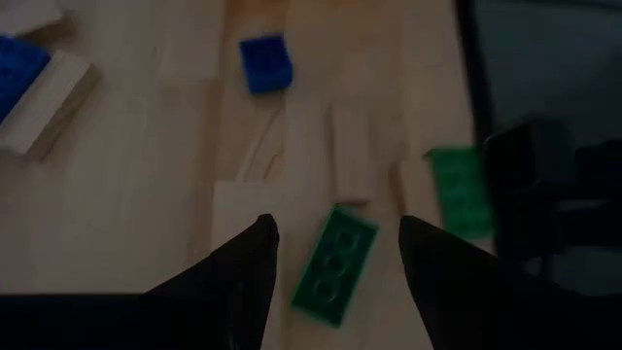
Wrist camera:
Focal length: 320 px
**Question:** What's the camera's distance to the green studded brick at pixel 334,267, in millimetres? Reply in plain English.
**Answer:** The camera sees the green studded brick at pixel 334,267 at a depth of 185 mm.

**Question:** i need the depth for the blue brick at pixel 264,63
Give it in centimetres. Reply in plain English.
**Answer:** The camera sees the blue brick at pixel 264,63 at a depth of 21.6 cm.

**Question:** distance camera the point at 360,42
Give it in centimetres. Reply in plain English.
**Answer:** The point at 360,42 has a depth from the camera of 25.8 cm.

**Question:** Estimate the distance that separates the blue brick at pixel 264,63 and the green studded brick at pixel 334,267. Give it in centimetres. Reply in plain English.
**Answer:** A straight line from the blue brick at pixel 264,63 to the green studded brick at pixel 334,267 would be 14.3 cm long.

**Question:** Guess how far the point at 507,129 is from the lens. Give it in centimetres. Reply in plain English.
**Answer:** The distance between the lens and the point at 507,129 is 21.0 cm.

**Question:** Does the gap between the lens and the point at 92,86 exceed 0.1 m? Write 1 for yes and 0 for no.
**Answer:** 1

